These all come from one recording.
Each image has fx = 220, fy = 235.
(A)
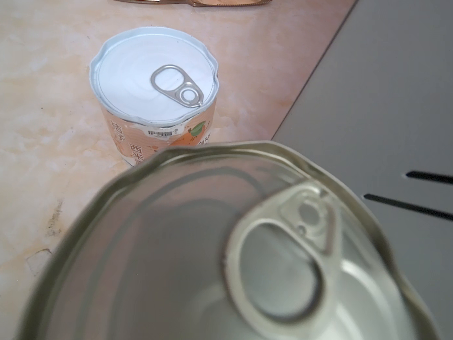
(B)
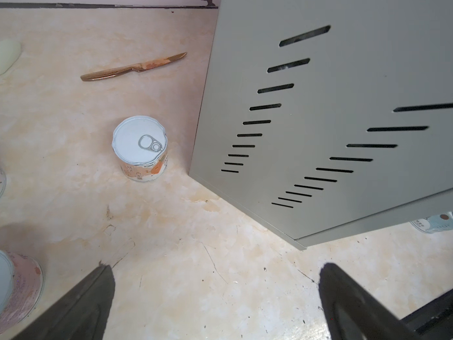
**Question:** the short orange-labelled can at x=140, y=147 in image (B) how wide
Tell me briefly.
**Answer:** Looks like 7.2 centimeters.

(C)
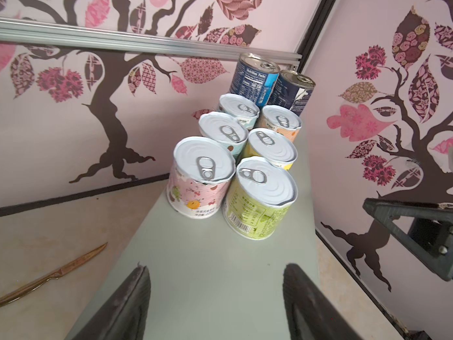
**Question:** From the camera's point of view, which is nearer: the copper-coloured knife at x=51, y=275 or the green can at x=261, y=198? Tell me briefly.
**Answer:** That's the green can.

